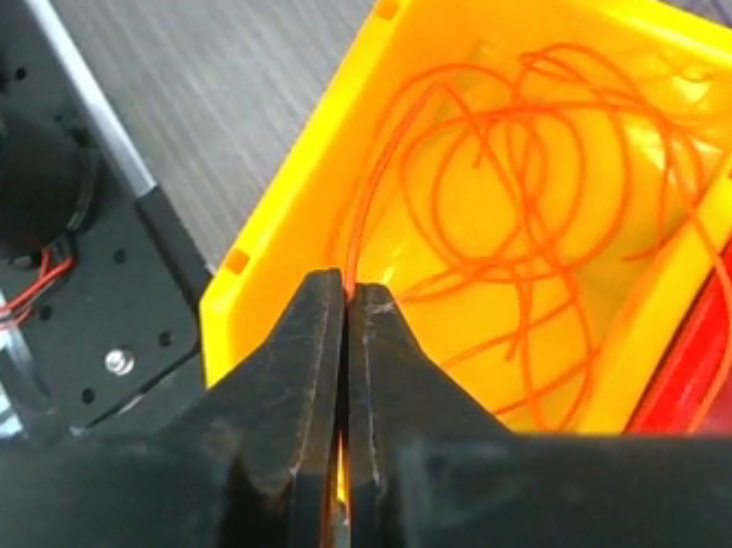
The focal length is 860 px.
Pick the farther one: the spot at (x=549, y=86) or the spot at (x=66, y=1). The spot at (x=66, y=1), it's more distant.
Depth of the spot at (x=562, y=165) from the viewer? In centimetres, please. 30.8 cm or so.
What is the distance between the camera and the spot at (x=136, y=264)? In centimetres, please. The spot at (x=136, y=264) sits about 34.7 cm away.
What depth would a depth sensor at the camera report for the spot at (x=292, y=180)? In centimetres, please. The camera is 25.5 cm from the spot at (x=292, y=180).
